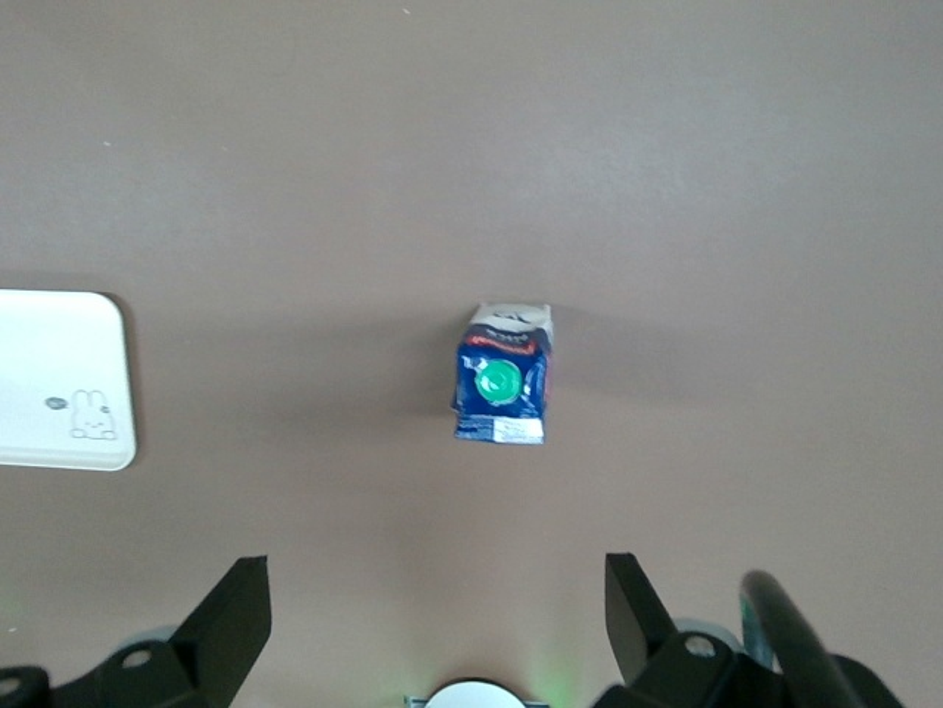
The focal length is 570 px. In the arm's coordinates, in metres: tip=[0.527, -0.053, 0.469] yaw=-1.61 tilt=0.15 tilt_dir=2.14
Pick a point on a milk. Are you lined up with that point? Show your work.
Milk: pixel (501, 376)
Where the gripper would land: (501, 363)
Error right in the image ≈ 0.000 m
Error up in the image ≈ -0.010 m
Image right, in the arm's axes = (cos(yaw), sin(yaw)) = (cos(-1.61), sin(-1.61)) = (-0.039, -0.999)
Image up, in the arm's axes = (-sin(yaw), cos(yaw)) = (0.999, -0.039)
Move = error right × image right + error up × image up = 0.000 × (-0.039, -0.999) + (-0.010) × (0.999, -0.039) = (-0.010, 0.000) m
Target = tip + move = (0.527, -0.053) + (-0.010, 0.000) = (0.517, -0.053) m
Distance to move = √((-0.010)² + 0.000²) = 0.010 m
Lined up (within 0.02 m)? 0.010 < 0.02, so yes
